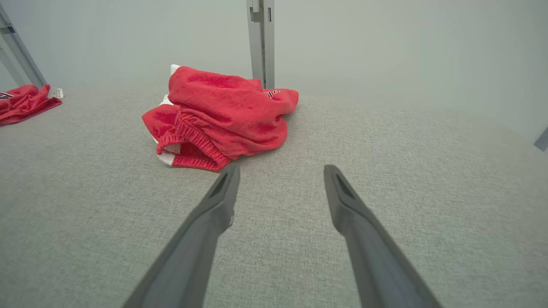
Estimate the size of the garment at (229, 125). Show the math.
True size ~ 17.0 cm
Endpoints: (149, 111), (286, 135)
Apparent size = sqrt((286 - 149)**2 + (135 - 111)**2) = 139 px
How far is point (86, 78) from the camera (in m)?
0.844
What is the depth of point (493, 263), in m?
0.158
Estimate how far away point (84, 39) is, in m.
0.745
